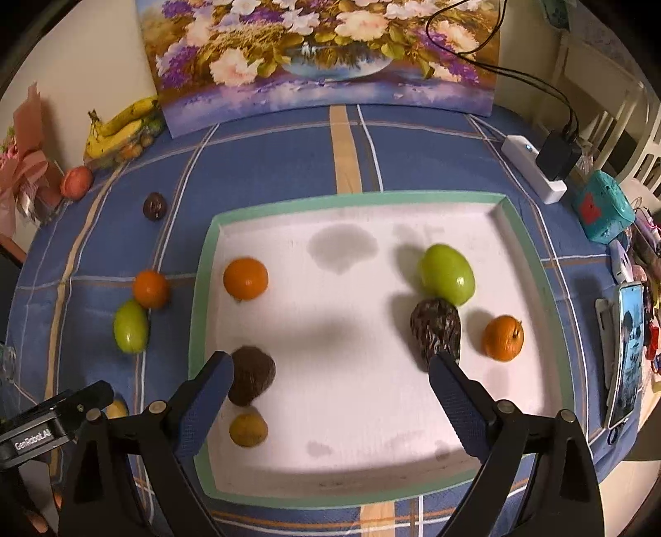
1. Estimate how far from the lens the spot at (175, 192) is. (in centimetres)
26.2
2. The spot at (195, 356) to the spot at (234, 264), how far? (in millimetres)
74
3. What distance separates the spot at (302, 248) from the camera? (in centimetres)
21.3
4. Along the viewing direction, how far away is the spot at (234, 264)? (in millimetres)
178
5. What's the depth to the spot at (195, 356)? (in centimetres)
15.7
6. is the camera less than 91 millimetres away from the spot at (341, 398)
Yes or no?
No.
